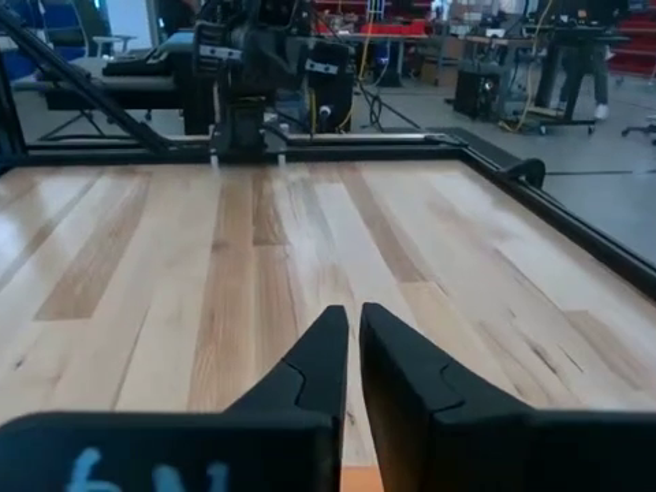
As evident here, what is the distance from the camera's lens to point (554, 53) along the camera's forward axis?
419.4cm

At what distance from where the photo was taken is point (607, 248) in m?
0.48

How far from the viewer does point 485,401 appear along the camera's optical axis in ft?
0.20

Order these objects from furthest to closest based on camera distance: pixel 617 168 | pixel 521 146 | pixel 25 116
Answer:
pixel 521 146 > pixel 617 168 > pixel 25 116

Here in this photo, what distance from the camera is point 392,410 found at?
71 millimetres

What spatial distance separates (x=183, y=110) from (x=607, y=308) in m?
1.00

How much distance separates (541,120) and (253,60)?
4669 millimetres

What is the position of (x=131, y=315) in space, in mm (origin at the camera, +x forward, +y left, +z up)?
(356, 162, -57)

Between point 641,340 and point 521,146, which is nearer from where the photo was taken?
point 641,340

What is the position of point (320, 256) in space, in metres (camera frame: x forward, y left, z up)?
(0.459, 0.008, -0.011)

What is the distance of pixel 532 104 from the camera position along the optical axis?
4461 millimetres

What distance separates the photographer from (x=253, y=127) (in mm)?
705

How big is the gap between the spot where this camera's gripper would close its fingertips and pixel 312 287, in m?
0.30

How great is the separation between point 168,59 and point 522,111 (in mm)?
4221

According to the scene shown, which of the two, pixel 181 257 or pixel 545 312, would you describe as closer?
pixel 545 312

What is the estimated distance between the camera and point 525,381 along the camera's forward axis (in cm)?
31.1

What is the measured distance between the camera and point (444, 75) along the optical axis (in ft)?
15.46

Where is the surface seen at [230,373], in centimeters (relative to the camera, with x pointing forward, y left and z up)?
(30.4, 6.8, -8.9)

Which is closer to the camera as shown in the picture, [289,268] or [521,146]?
[289,268]

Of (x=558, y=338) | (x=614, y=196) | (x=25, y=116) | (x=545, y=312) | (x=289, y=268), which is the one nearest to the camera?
(x=558, y=338)

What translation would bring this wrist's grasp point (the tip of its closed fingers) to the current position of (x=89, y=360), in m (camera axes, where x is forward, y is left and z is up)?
(0.198, 0.177, -0.062)

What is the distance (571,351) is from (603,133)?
5.03 m

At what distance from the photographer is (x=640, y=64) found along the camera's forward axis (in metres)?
4.18

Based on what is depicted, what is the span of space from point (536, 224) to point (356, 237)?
0.755 ft

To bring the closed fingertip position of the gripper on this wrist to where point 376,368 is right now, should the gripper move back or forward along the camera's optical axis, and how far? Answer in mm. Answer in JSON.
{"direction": "back", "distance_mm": 30}

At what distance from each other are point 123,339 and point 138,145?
47.9cm

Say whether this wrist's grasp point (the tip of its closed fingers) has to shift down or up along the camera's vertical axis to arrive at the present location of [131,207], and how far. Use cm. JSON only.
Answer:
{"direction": "up", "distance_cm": 6.9}
